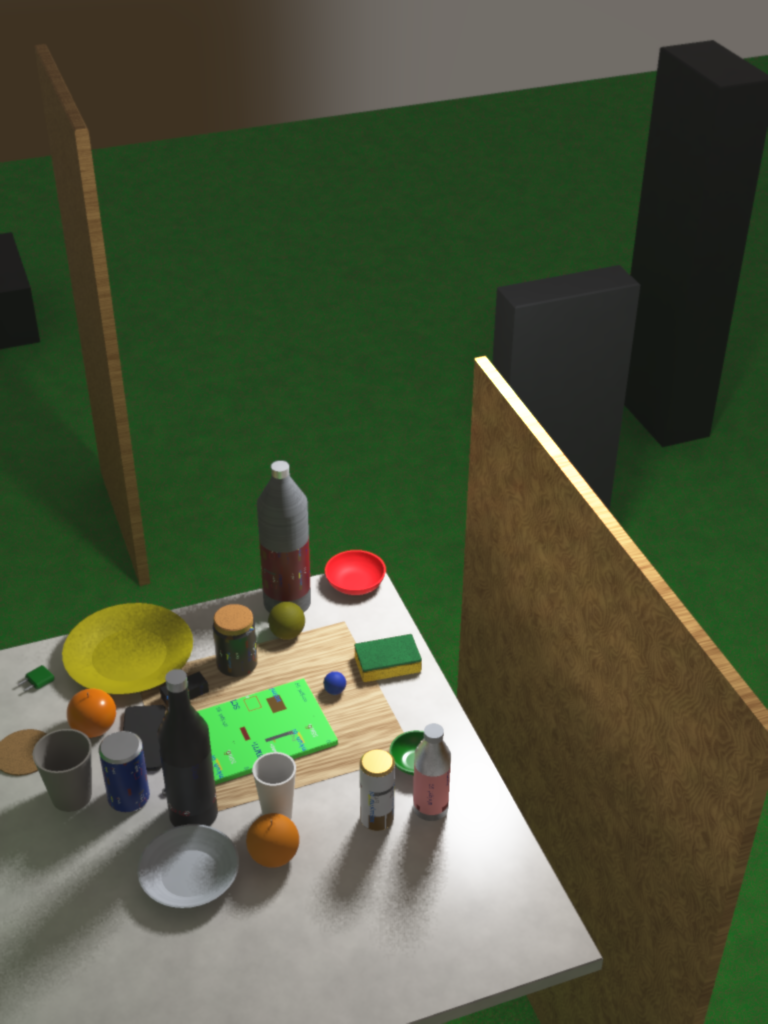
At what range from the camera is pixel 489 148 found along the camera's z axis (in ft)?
20.93

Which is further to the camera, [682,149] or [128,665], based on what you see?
[682,149]

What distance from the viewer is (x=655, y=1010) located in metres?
2.27

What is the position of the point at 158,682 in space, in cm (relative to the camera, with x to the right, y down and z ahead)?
(-38.4, 29.0, 232.1)

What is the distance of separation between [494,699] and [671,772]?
0.73 meters

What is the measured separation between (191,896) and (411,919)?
0.33 metres

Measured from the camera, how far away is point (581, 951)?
1.94 metres

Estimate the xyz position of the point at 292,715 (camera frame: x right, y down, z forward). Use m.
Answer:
(-0.153, 0.340, 2.277)

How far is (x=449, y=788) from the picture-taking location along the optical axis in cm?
210.3

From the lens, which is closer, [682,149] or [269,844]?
[269,844]

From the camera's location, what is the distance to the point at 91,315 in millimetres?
3616

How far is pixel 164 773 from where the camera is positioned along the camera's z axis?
80.27 inches

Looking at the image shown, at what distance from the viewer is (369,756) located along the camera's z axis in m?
2.05

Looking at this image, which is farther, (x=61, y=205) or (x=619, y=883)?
(x=61, y=205)

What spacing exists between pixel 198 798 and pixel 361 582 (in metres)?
0.63

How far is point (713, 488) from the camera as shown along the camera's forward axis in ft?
14.23

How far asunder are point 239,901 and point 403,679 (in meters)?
0.52
